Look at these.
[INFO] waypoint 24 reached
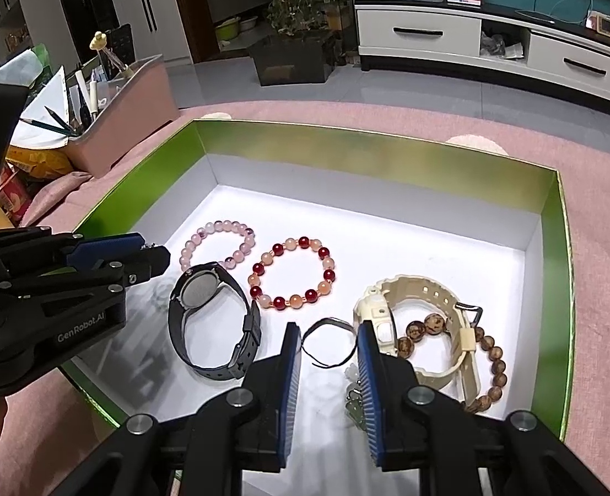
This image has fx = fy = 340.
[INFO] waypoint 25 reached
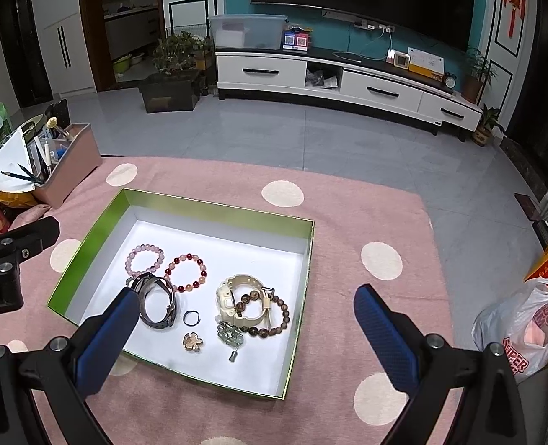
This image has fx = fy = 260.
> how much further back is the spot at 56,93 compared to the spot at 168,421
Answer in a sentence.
Seen from the camera, the spot at 56,93 lies further off than the spot at 168,421 by about 170.9 cm.
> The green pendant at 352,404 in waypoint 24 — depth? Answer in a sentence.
The green pendant at 352,404 in waypoint 24 is at a depth of 15.8 cm.
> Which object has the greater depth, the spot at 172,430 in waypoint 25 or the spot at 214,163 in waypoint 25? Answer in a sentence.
Of the spot at 172,430 in waypoint 25 and the spot at 214,163 in waypoint 25, the one with the larger depth is the spot at 214,163 in waypoint 25.
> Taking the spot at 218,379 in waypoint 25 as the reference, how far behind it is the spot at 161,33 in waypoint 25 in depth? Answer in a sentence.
Depth-wise, the spot at 161,33 in waypoint 25 exceeds the spot at 218,379 in waypoint 25 by 126.9 cm.
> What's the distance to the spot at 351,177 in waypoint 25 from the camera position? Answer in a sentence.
From the lens, the spot at 351,177 in waypoint 25 is about 122.2 cm away.
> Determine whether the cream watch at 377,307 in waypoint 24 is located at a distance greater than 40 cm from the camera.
No.
